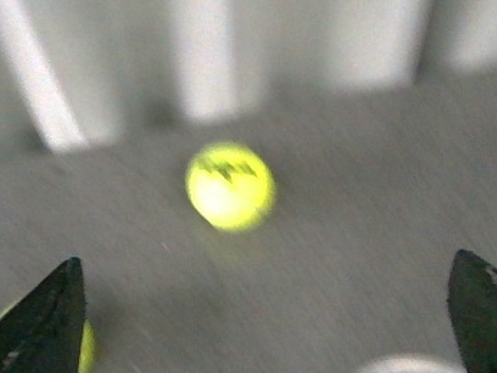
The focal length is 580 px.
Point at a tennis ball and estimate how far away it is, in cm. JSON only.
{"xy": [227, 180], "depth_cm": 47.7}
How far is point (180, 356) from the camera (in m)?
0.438
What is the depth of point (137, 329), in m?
0.455
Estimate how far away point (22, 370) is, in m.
0.073
